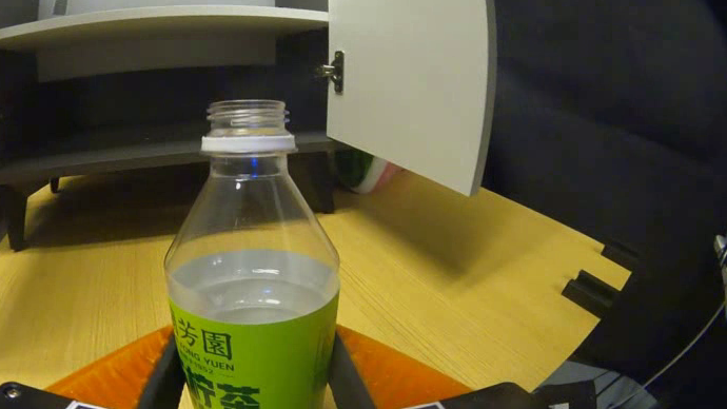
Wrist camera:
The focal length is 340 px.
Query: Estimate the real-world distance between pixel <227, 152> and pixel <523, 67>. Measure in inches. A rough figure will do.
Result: 37
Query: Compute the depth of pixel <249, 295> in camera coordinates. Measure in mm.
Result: 89
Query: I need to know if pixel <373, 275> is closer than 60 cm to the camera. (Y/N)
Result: Y.
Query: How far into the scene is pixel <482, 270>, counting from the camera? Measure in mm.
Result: 401
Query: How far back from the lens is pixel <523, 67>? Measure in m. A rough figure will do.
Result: 0.78
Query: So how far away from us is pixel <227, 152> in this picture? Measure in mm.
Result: 92
